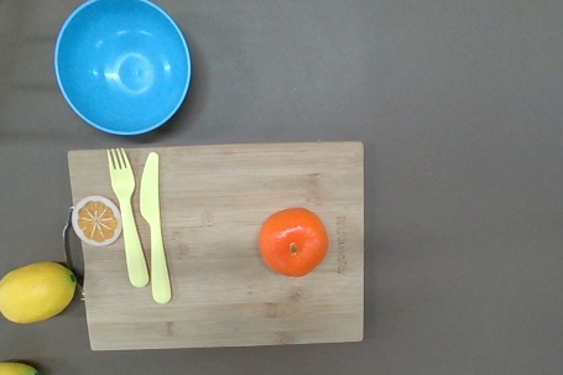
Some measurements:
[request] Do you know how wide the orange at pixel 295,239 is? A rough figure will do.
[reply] 7 cm
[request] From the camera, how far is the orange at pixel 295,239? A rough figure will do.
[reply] 50 cm
